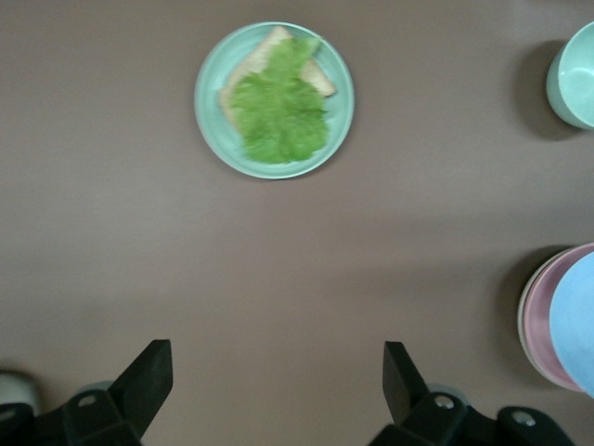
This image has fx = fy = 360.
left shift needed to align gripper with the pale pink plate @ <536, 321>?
No.
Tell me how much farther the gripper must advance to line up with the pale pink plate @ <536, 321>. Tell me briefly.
About 0.279 meters along the axis.
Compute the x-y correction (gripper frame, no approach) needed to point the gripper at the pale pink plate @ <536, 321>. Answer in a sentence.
It's 0.308 meters right and 0.081 meters down.
